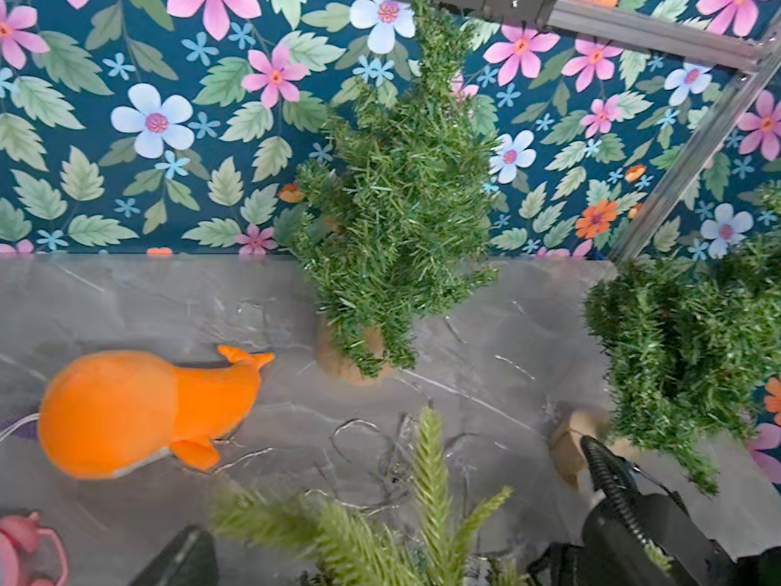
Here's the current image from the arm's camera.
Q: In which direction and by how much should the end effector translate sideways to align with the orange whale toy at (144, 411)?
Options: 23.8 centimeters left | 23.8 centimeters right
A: 23.8 centimeters left
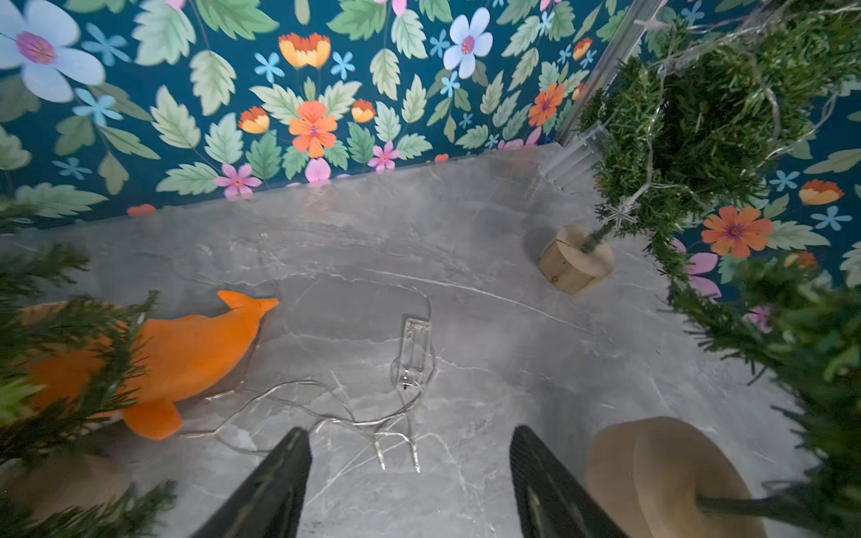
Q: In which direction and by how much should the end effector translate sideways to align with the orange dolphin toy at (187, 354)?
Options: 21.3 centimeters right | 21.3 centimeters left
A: 21.3 centimeters left
